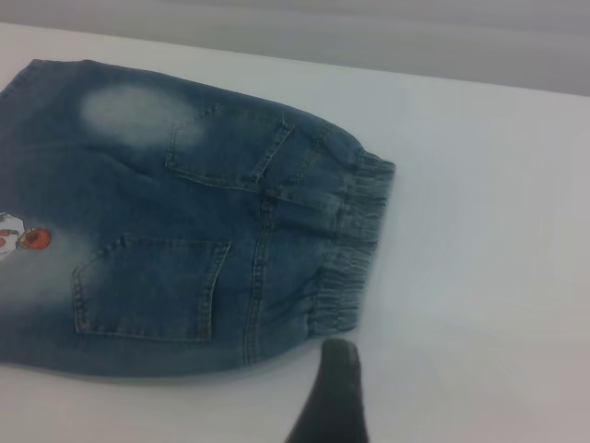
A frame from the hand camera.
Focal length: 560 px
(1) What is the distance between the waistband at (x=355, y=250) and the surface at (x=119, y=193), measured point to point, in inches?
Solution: Looks like 9.4 inches.
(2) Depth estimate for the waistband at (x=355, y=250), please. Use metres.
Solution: Approximately 0.530 metres.
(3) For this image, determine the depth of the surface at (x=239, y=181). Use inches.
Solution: The surface at (x=239, y=181) sits about 23.2 inches away.
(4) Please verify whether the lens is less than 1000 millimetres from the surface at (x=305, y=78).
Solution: yes
